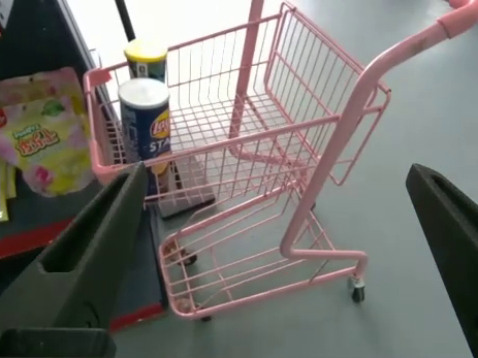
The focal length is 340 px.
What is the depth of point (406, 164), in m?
1.473
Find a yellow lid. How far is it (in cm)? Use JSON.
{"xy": [146, 52], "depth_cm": 52.5}
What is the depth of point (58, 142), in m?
0.658
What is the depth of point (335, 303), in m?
1.088
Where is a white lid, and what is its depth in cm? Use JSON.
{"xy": [144, 93], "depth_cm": 45.2}
